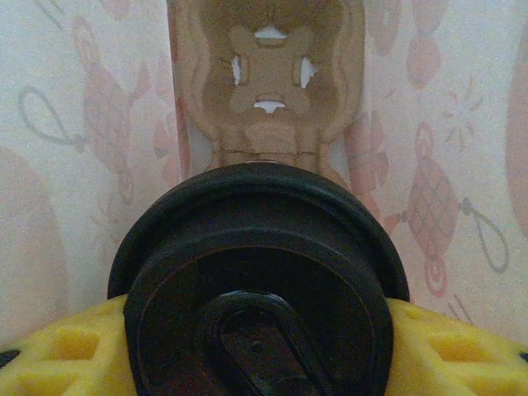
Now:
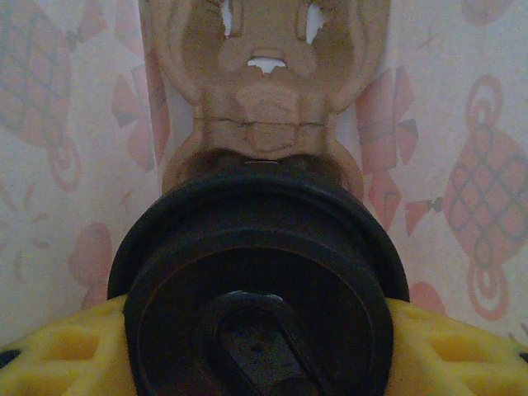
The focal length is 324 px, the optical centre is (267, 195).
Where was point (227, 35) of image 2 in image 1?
[237, 84]
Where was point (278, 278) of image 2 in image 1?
moved
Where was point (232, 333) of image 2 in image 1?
moved
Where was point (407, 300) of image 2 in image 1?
on the gripper
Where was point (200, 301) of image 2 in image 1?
moved
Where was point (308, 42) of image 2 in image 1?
[303, 87]
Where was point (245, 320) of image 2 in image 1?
moved
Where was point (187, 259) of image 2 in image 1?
on the gripper
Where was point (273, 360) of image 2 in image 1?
moved
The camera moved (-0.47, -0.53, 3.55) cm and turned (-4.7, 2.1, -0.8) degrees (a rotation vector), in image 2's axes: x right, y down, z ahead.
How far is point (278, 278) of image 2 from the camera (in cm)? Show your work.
In image 1: it moved, so can't triangulate
Estimated depth ≈ 7.5 cm
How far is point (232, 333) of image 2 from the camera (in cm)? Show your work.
In image 1: it moved, so can't triangulate
Estimated depth ≈ 7.8 cm
